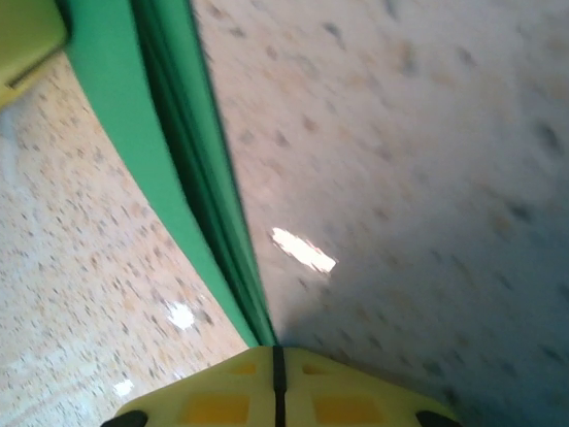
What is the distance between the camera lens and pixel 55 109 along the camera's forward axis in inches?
4.99

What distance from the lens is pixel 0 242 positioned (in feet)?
0.61

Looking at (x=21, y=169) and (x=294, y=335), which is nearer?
(x=294, y=335)

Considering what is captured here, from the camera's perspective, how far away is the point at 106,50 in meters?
0.10

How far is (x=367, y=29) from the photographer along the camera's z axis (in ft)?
0.21

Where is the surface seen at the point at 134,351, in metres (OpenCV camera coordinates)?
(-0.051, 0.047, 0.135)

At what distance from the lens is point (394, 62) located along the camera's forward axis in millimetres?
63

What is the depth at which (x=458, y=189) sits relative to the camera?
6.2cm

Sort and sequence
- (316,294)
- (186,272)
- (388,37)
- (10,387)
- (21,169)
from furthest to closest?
(10,387), (21,169), (186,272), (316,294), (388,37)

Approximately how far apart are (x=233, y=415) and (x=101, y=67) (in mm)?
91

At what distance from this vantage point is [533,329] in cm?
6.1

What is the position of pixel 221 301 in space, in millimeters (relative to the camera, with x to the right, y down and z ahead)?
(-16, 22, 101)

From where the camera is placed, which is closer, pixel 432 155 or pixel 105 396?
pixel 432 155

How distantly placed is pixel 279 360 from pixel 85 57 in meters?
0.09

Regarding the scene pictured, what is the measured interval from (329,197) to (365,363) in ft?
0.11

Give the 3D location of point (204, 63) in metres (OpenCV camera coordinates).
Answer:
(-0.017, -0.032, 0.085)

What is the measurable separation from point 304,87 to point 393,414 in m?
0.06

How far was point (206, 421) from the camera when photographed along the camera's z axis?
0.226ft

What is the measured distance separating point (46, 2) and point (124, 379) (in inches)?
4.83

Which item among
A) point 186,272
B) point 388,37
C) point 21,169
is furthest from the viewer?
point 21,169

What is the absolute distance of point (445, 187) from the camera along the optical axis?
0.06m

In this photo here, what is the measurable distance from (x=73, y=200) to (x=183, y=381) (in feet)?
0.29
